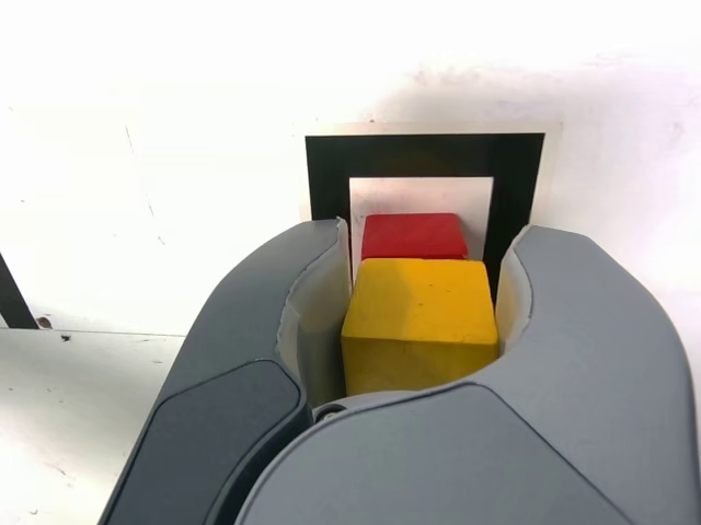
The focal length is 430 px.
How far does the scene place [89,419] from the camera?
28.8 centimetres

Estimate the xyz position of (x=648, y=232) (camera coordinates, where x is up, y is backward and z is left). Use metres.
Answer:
(0.014, -0.186, -0.133)

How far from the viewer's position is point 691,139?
0.166 metres

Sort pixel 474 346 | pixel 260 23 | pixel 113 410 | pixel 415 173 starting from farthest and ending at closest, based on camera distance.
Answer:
pixel 113 410 > pixel 415 173 > pixel 260 23 > pixel 474 346

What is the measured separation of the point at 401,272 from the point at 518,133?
3.42 inches

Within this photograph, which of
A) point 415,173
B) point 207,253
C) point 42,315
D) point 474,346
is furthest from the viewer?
point 42,315

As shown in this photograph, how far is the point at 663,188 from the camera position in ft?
0.578

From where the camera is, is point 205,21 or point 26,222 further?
point 26,222

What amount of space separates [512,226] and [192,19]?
0.157 meters

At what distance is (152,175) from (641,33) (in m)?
0.203

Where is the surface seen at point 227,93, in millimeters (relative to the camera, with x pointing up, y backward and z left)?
(70, -174, 49)

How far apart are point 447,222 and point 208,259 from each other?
118 mm

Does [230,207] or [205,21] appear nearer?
[205,21]

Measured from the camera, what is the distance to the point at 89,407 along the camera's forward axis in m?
0.282

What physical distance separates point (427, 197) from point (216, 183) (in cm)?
9.5

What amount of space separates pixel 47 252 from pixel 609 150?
271mm

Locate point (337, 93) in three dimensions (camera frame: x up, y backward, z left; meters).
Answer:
(0.068, -0.170, 0.004)

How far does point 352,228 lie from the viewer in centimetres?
19.9

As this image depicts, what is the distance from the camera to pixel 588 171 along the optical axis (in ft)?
0.576

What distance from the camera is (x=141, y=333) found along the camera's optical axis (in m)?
0.244

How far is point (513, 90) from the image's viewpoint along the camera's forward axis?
163 mm

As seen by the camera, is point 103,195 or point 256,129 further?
point 103,195

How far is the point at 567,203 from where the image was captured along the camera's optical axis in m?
0.183
